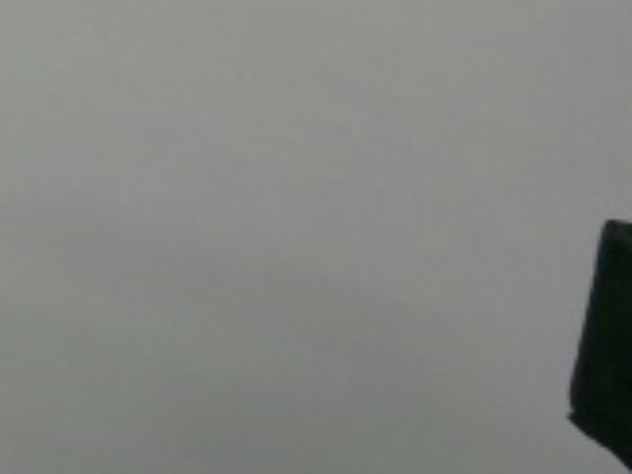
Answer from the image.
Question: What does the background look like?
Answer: A plain, blurry grey surface

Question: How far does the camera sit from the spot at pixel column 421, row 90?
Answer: 26.7 cm.

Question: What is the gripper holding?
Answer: Nothing that can be seen

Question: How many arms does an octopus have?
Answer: Eight

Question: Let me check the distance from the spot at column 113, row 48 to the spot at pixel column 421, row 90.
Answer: 9.5 cm.

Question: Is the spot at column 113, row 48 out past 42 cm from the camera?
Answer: No.

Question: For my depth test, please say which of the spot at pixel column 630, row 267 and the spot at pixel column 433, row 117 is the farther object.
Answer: The spot at pixel column 433, row 117.

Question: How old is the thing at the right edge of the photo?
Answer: Can't tell from the photo

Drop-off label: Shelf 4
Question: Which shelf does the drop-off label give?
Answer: Shelf 4

